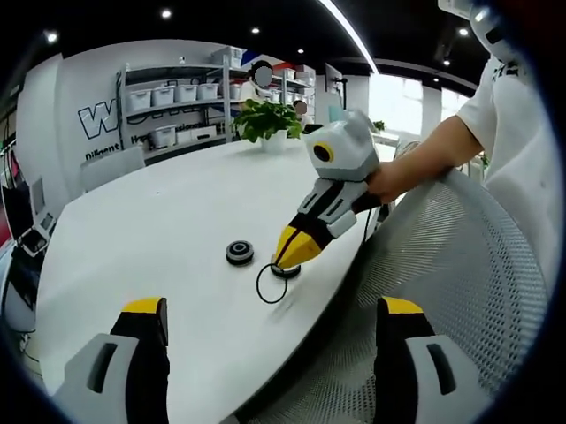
Check if pixel (219, 228) is closer to camera than pixel (204, 117).
(A) No
(B) Yes
Answer: B
Guess how far pixel (286, 82) is from the lens.
(A) 3.3 meters
(B) 1.8 meters
(C) 1.0 meters
Answer: A
Which one is more distant from the lens: pixel (202, 268) or pixel (326, 58)?
(A) pixel (202, 268)
(B) pixel (326, 58)
Answer: B
Can you measure pixel (164, 99) to pixel (286, 82)?
(A) 2.7 meters
(B) 5.2 meters
(C) 1.5 meters
Answer: A
Tell me the distance from the viewpoint to pixel (379, 74).
(A) 7.7 meters
(B) 3.7 meters
(C) 1.7 meters
Answer: B
Give me the range from the camera to pixel (164, 99).
(A) 1.6 meters
(B) 0.7 meters
(C) 0.3 meters
(D) 3.5 meters
Answer: A
How far from pixel (326, 58) is pixel (219, 228)?
(A) 3.9 meters
(B) 2.6 meters
(C) 5.8 meters
Answer: C
